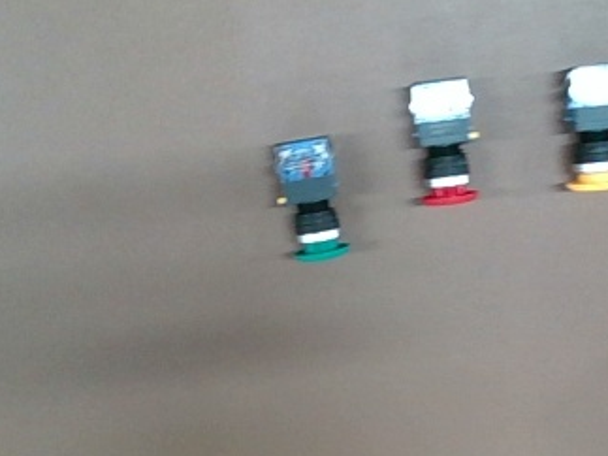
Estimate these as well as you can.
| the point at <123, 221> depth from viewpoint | 20.1 in |
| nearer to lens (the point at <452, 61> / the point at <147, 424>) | the point at <452, 61> |
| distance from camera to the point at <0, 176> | 20.2 in |
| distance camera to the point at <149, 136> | 19.6 in |
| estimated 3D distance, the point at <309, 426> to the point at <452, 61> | 10.8 in |
